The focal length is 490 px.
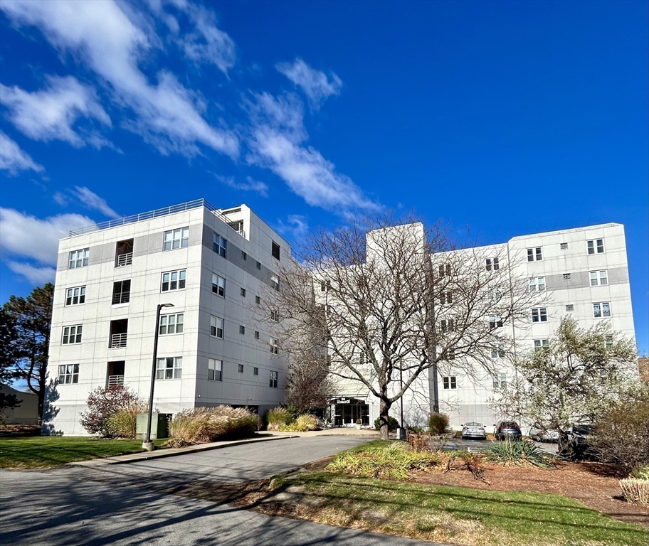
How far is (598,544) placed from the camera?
764cm

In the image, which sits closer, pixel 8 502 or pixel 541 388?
pixel 8 502

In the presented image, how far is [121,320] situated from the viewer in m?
35.6

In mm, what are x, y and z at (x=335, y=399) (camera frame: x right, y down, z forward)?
(990, 11340, 43656)

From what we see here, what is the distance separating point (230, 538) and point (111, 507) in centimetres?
340

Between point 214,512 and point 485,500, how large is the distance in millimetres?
5447

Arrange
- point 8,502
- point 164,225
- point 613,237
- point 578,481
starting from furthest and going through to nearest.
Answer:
point 613,237 > point 164,225 > point 578,481 > point 8,502

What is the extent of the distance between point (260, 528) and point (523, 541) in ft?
14.6

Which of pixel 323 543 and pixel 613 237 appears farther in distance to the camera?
pixel 613 237

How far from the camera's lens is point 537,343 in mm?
43406

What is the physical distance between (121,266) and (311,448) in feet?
75.8

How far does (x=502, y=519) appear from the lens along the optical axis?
8641 millimetres

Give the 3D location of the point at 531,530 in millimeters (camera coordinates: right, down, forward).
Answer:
(3483, 4319, 8164)

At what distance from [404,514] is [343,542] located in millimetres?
1613

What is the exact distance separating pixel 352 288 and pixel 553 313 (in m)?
30.7

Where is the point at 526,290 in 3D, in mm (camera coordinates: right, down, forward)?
(8522, 734, 20469)

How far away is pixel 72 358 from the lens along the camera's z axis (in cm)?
3625

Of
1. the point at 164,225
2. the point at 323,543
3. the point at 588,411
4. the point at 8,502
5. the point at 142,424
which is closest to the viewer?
the point at 323,543

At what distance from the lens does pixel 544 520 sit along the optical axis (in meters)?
8.66

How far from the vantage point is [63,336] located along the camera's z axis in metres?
37.2

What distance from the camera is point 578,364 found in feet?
60.4

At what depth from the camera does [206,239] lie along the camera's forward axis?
3397 cm
